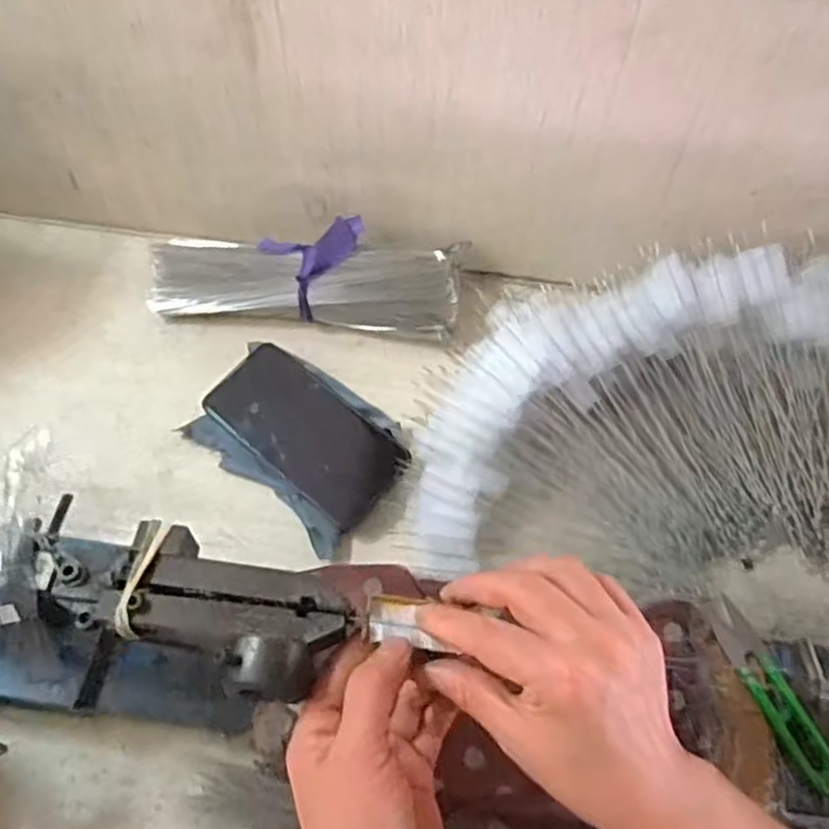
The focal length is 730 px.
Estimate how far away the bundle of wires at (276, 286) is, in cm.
61.6
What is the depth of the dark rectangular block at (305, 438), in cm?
56.8
